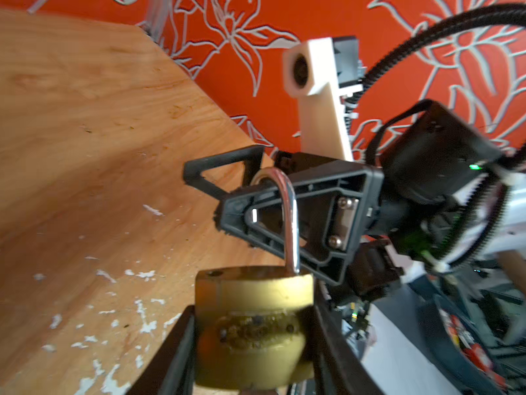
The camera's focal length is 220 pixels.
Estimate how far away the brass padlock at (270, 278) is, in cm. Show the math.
Physical span ≈ 4.6 cm
Edge pixels: (196, 278), (312, 278)
Span in pixels = 312 - 196 = 116 px
Distance = focal length × physical span / span in pixels = 220 × 4.6 / 116 = 8.7 cm
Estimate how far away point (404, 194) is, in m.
0.185
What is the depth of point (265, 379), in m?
0.078
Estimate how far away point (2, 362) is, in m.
0.179
